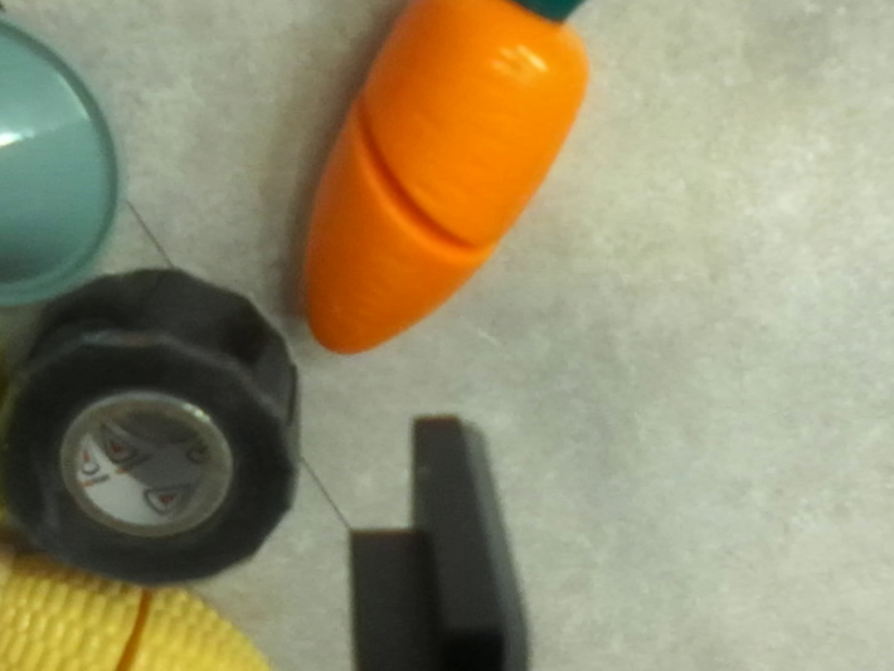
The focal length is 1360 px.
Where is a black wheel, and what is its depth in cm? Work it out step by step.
Pixel: (145, 426)
Edges: (96, 570), (217, 287)
Apparent size = √((217 − 96)² + (570 − 287)²) = 308 px
Physical size ≈ 5.8 cm
Distance = focal length × physical size ÷ apparent size = 1360 × 5.8 ÷ 308 = 25.6 cm
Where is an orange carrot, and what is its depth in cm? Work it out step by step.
Pixel: (451, 157)
Edges: (357, 91), (540, 186)
Apparent size = √((540 − 357)² + (186 − 91)²) = 206 px
Physical size ≈ 3.4 cm
Distance = focal length × physical size ÷ apparent size = 1360 × 3.4 ÷ 206 = 22.4 cm
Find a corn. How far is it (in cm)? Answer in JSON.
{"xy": [102, 657], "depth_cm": 26.7}
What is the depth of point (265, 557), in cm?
29.5
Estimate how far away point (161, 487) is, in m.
0.253
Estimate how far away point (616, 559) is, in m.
0.298
